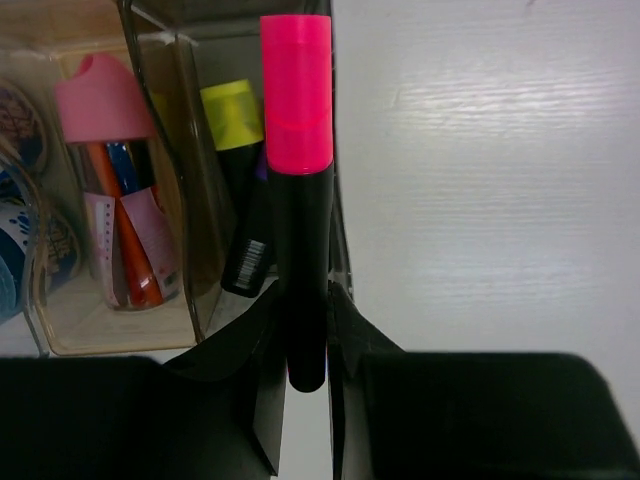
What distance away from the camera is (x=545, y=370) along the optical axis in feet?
0.106

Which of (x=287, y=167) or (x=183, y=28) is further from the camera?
(x=183, y=28)

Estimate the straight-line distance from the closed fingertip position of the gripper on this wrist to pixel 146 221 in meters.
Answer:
0.105

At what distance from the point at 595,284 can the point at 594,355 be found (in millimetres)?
58

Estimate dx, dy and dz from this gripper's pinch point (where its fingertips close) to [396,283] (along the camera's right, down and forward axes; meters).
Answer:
(0.055, 0.010, 0.111)

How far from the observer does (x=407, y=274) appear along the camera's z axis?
258mm

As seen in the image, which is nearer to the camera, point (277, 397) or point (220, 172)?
point (277, 397)

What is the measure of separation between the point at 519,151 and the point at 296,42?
196 millimetres

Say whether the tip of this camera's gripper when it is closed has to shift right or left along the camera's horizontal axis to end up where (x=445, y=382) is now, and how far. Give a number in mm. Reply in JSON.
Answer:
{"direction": "right", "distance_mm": 17}

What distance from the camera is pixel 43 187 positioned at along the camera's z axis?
8.66 inches

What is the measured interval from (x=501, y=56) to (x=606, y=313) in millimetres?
188

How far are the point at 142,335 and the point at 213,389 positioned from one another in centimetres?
18.2

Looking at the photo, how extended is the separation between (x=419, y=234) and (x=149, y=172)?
0.161 m

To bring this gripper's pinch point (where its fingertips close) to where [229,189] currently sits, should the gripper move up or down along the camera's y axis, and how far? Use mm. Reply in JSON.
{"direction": "up", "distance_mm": 47}

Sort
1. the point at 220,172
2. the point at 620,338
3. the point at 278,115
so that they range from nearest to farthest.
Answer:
the point at 278,115
the point at 220,172
the point at 620,338

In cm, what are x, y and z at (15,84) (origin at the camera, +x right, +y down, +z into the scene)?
(-16.4, -8.3, 20.7)

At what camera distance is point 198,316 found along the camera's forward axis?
0.661ft

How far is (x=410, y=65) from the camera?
21.5cm

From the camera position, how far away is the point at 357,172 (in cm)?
23.5

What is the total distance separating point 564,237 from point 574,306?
0.053 metres

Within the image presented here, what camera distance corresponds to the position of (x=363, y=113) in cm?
22.3

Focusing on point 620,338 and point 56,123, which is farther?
point 620,338

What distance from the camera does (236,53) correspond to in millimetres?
211

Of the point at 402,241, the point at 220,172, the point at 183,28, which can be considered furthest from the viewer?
the point at 402,241

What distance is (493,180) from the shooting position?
0.775 ft

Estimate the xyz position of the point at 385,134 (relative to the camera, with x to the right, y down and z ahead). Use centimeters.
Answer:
(3.6, -6.2, 22.8)

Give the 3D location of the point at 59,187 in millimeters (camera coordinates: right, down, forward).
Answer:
(-152, -31, 224)
